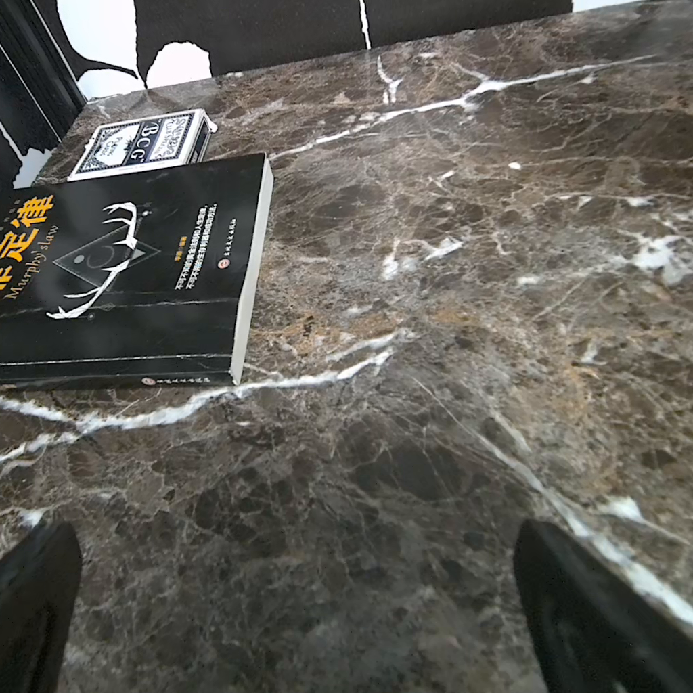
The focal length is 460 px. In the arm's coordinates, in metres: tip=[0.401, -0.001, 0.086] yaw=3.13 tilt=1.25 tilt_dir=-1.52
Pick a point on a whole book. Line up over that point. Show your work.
Whole book: pixel (99, 283)
Where the gripper would land: (339, 616)
Offset right in the picture: about -0.118 m
Offset up in the picture: about 0.144 m
Picture right, in the arm's axes = (cos(yaw), sin(yaw)) = (cos(3.13), sin(3.13)) = (-1.000, 0.012)
Picture up, in the arm's axes = (-sin(yaw), cos(yaw)) = (-0.012, -1.000)
Move = offset right * picture right + offset up * picture up = -0.118 * (-1.000, 0.012) + 0.144 * (-0.012, -1.000) = (0.116, -0.145) m
Target = tip + move = (0.401, -0.001) + (0.116, -0.145) = (0.517, -0.146) m
Length of the move = sqrt(0.116^2 + (-0.145)^2) = 0.186 m
Already lined up (within 0.02 m)? 0.186 >= 0.02, so no
